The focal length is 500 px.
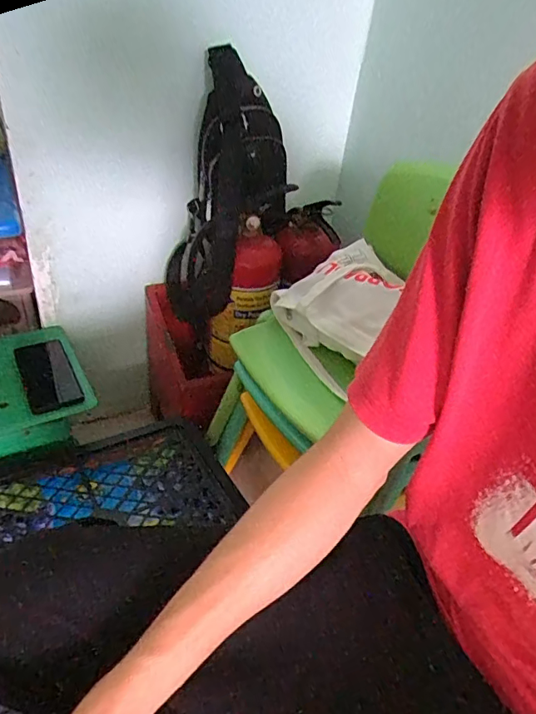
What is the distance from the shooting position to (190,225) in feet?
3.035

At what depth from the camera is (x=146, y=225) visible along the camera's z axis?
3.675ft

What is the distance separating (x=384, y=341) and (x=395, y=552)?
0.258 m

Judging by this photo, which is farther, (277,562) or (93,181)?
(93,181)

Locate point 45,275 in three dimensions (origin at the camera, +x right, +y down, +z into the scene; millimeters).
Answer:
(-391, -142, 872)

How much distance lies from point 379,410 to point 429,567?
0.568 ft

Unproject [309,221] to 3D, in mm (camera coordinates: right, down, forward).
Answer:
(79, -258, 947)

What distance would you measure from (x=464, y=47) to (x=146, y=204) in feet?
2.729

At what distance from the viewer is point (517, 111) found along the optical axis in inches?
9.97

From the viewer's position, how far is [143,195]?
100.7cm

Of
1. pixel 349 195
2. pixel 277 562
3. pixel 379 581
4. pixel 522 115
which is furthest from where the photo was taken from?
pixel 349 195

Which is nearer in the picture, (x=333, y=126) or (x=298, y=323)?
(x=298, y=323)

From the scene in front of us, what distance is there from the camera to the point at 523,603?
0.358 m

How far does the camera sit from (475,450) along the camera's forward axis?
354 mm

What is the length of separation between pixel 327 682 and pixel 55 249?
2.518 feet

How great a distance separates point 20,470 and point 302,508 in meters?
0.602

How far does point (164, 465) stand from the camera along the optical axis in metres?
0.836

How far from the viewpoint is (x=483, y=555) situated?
1.266ft

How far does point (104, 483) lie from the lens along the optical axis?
2.588ft

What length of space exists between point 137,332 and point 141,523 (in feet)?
1.584

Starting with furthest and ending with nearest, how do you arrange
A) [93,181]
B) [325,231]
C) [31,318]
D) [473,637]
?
[31,318] > [325,231] > [93,181] > [473,637]

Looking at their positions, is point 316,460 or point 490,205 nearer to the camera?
point 490,205

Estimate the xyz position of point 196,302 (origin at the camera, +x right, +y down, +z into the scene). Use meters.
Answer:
(-0.150, -0.114, 1.037)
